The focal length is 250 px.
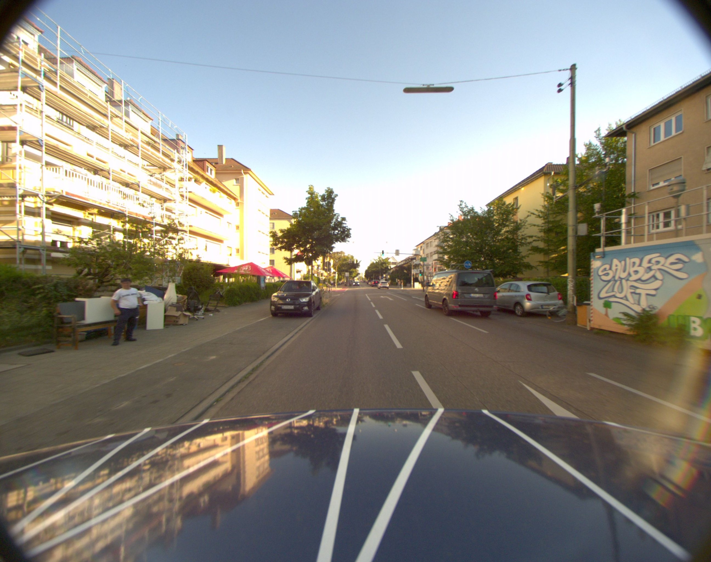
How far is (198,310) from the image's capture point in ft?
34.0

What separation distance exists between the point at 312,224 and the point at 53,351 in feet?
33.0

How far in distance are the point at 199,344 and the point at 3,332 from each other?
3476 mm

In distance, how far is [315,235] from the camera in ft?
48.7

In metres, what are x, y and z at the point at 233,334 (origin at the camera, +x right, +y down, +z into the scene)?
(-3.82, 1.58, 7.72)

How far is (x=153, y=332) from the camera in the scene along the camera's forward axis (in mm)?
7483

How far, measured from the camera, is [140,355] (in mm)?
5554

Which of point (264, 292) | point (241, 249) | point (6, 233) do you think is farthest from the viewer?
point (241, 249)

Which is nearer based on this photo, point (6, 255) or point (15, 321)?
point (15, 321)

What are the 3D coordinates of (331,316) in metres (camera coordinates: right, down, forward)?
(-1.21, 1.55, 11.91)

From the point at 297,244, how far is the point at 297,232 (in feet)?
7.76

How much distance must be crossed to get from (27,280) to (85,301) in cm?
124

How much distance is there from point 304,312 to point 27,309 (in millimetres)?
7207

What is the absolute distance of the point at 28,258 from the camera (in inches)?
388

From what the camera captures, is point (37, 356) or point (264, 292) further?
point (264, 292)

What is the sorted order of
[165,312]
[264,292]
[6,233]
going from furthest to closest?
[264,292], [6,233], [165,312]

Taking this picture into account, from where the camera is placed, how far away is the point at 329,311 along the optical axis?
1385cm

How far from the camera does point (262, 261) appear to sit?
34.0 metres

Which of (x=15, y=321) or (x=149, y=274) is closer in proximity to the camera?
(x=15, y=321)

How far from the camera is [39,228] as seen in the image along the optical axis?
9128 millimetres

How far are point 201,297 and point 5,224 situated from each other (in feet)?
23.7

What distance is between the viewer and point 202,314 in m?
11.1

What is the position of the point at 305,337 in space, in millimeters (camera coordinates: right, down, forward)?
(-1570, 1634, 7669)
